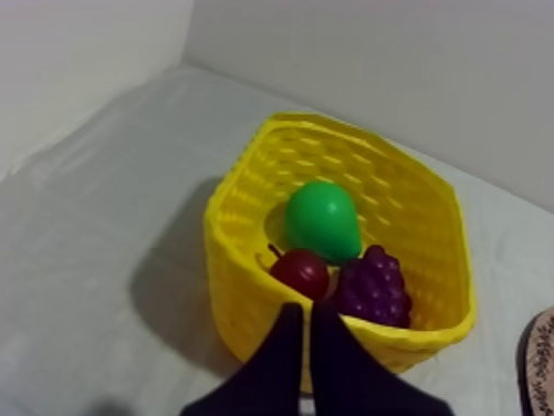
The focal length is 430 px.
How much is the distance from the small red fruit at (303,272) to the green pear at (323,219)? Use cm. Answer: 7
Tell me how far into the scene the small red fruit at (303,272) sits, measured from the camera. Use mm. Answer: 323
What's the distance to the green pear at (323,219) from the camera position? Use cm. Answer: 37
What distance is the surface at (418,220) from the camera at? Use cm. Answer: 38
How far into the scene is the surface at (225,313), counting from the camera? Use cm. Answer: 27
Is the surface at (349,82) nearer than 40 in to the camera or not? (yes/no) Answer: yes
